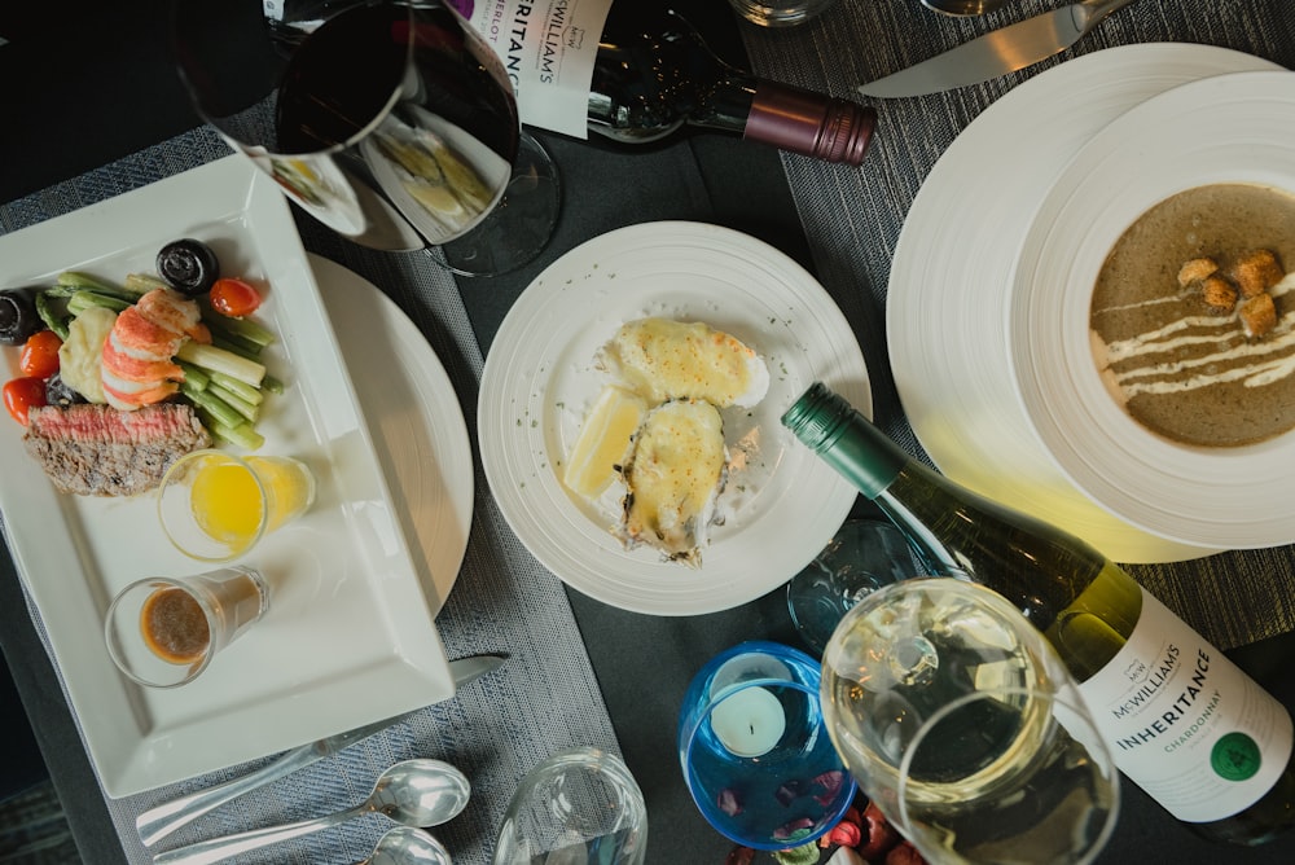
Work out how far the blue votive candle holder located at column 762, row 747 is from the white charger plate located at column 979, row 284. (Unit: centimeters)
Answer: approx. 25.6 cm
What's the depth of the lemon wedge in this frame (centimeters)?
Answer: approx. 60.3 cm
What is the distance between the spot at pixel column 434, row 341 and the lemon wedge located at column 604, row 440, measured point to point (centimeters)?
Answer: approx. 10.9 cm
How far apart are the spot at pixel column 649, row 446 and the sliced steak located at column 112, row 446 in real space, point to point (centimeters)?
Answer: approx. 27.9 cm
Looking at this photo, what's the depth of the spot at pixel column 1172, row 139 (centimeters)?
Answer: approx. 51.2 cm
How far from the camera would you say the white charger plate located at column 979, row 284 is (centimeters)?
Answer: approx. 56.6 cm
